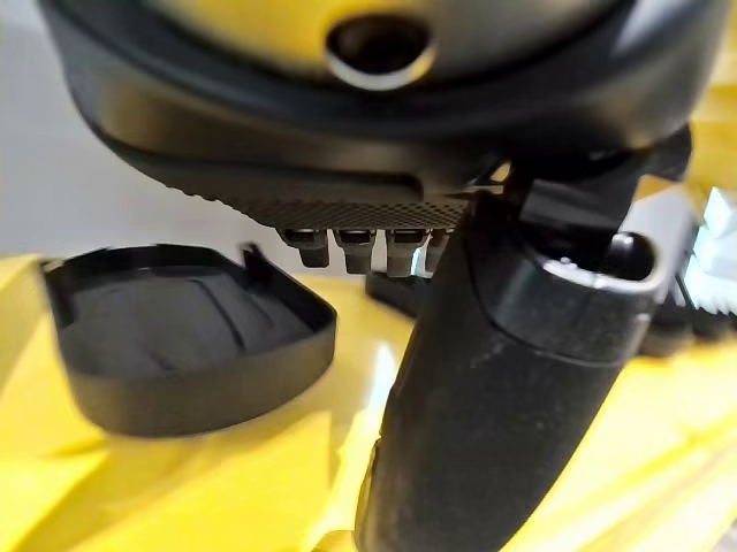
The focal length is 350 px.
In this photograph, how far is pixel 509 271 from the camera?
55 mm

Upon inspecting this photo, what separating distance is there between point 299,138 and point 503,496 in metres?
0.07

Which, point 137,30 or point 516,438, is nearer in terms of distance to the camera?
point 137,30

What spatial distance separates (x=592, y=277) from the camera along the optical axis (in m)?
0.05

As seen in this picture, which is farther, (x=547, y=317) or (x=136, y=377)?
(x=136, y=377)

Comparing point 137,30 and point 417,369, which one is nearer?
point 137,30

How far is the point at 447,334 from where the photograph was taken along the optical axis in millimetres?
65

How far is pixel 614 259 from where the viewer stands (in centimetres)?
5.7

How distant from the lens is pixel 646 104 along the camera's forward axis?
0.150 feet

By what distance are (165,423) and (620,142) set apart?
0.609ft

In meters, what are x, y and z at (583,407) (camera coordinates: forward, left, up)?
(0.061, -0.035, -0.021)

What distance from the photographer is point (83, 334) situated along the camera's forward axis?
20.5 cm

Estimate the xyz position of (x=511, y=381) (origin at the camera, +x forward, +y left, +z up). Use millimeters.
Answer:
(60, -23, -16)

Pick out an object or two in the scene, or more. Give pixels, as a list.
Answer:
- shallow black shell (184, 335)

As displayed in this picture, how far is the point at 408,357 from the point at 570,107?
0.05 m

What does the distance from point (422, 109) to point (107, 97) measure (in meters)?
0.04

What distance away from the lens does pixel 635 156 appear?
5.2 centimetres

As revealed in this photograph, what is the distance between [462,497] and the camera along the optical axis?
70 mm
